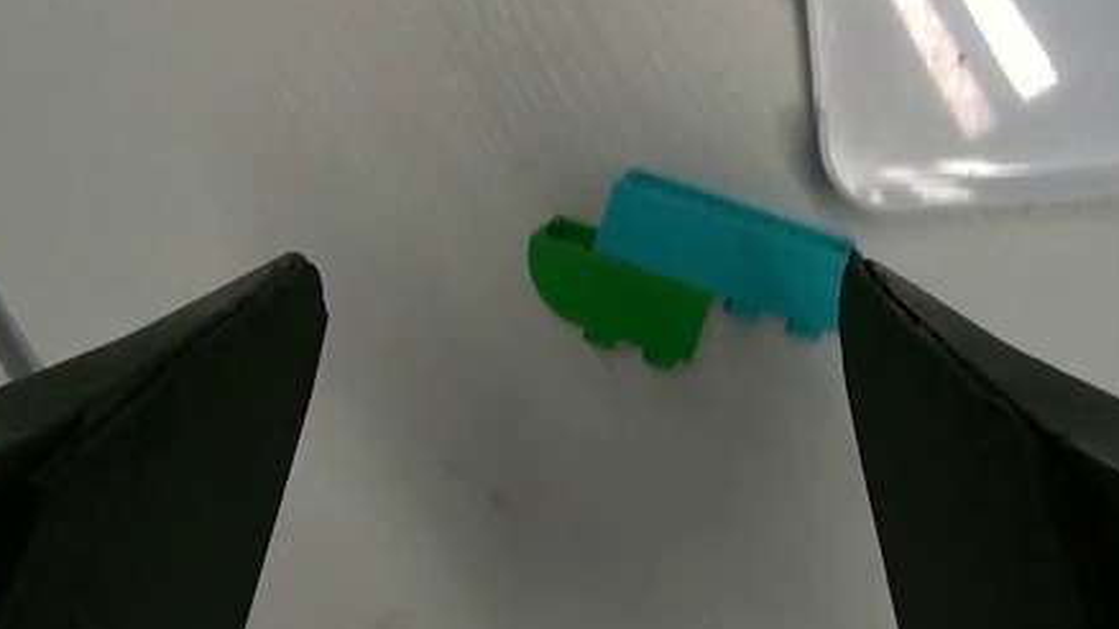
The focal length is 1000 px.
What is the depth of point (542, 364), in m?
0.28
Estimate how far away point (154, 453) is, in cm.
9.8
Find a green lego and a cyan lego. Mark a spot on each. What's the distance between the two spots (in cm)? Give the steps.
Green lego: at (619, 290), depth: about 24.7 cm
Cyan lego: at (729, 249), depth: about 24.2 cm
Difference in the image plane: about 2.9 cm
Depth difference = 24.7 - 24.2 = 0.5 cm
Distance = sqrt(difference in the image plane^2 + depth difference^2) = sqrt(2.9^2 + 0.5^2) = 2.9 cm
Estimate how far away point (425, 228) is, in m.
0.28
